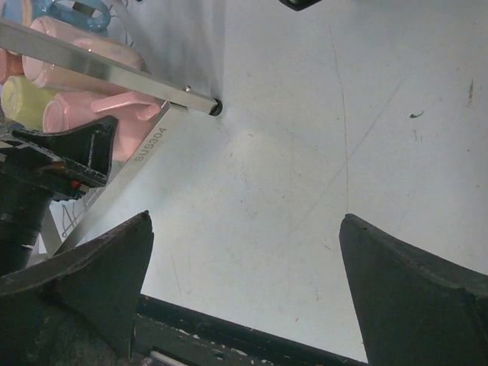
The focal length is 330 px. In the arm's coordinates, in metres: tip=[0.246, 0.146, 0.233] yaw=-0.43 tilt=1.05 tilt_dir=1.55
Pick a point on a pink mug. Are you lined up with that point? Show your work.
Pink mug: pixel (76, 107)
Going straight down, the gripper lands at: (371, 205)
Gap right in the image ≈ -0.267 m
Gap up in the image ≈ 0.105 m
Image right, in the arm's axes = (cos(yaw), sin(yaw)) = (cos(-0.43), sin(-0.43)) = (0.909, -0.417)
Image up, in the arm's axes = (-sin(yaw), cos(yaw)) = (0.417, 0.909)
Move = gap right × image right + gap up × image up = -0.267 × (0.909, -0.417) + 0.105 × (0.417, 0.909) = (-0.199, 0.207) m
New position = tip + move = (0.246, 0.146) + (-0.199, 0.207) = (0.047, 0.353) m
Length of the move = √((-0.199)² + 0.207²) = 0.287 m
Lined up (within 0.02 m)? 0.287 ≥ 0.02, so no
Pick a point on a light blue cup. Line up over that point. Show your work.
Light blue cup: pixel (94, 23)
Going straight down, the gripper lands at: (371, 205)
Gap right in the image ≈ -0.340 m
Gap up in the image ≈ 0.247 m
Image right, in the arm's axes = (cos(yaw), sin(yaw)) = (cos(-0.43), sin(-0.43)) = (0.909, -0.417)
Image up, in the arm's axes = (-sin(yaw), cos(yaw)) = (0.417, 0.909)
Move = gap right × image right + gap up × image up = -0.340 × (0.909, -0.417) + 0.247 × (0.417, 0.909) = (-0.206, 0.366) m
New position = tip + move = (0.246, 0.146) + (-0.206, 0.366) = (0.040, 0.512) m
Length of the move = √((-0.206)² + 0.366²) = 0.420 m
Lined up before moving (within 0.02 m)? 0.420 ≥ 0.02, so no
